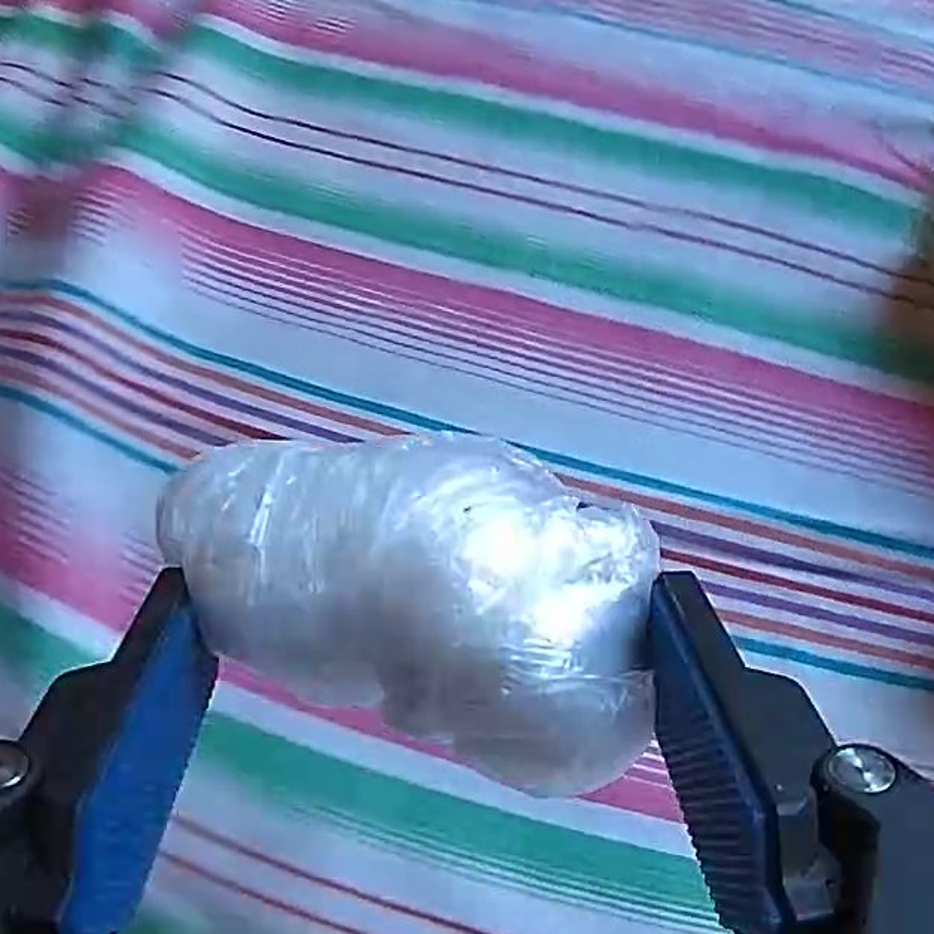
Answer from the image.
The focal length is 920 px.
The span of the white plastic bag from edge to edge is 37 millimetres.
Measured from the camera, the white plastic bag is 101 millimetres away.
